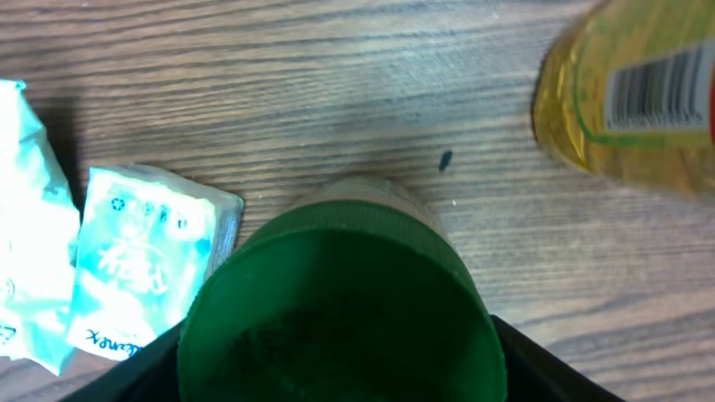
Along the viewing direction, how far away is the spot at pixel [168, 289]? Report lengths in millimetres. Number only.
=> 133
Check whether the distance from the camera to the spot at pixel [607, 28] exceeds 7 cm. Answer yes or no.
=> Yes
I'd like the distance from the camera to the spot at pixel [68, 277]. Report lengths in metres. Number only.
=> 0.154
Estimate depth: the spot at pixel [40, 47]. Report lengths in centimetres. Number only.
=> 15.0
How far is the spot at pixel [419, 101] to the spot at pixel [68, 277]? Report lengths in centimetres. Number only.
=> 16.5
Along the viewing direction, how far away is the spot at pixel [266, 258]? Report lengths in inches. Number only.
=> 2.6
